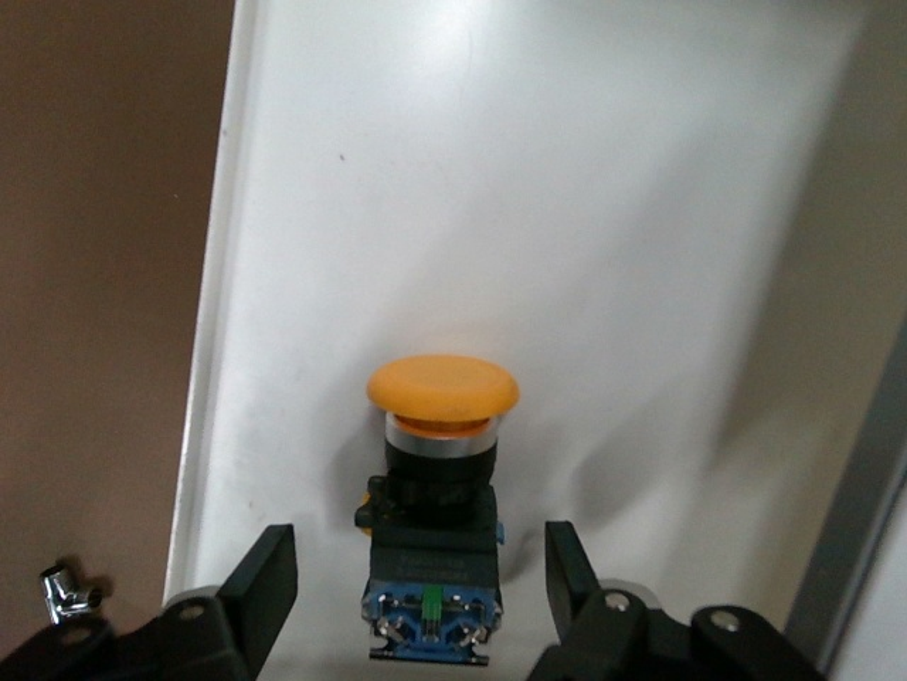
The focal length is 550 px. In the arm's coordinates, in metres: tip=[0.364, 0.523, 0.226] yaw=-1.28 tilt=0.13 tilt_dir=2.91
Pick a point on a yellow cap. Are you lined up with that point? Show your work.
Yellow cap: pixel (432, 389)
Where the gripper would land: (420, 542)
Gap right in the picture ~ 0.007 m
Gap up in the picture ~ 0.054 m
Picture right, in the arm's axes = (cos(yaw), sin(yaw)) = (cos(-1.28), sin(-1.28)) = (0.287, -0.958)
Picture up, in the arm's axes = (-sin(yaw), cos(yaw)) = (0.958, 0.287)
Move = gap right * picture right + gap up * picture up = 0.007 * (0.287, -0.958) + 0.054 * (0.958, 0.287) = (0.054, 0.009) m
Target = tip + move = (0.364, 0.523) + (0.054, 0.009) = (0.418, 0.532) m
Length of the move = sqrt(0.054**2 + 0.009**2) = 0.055 m
Lined up (within 0.02 m)? 0.055 >= 0.02, so no
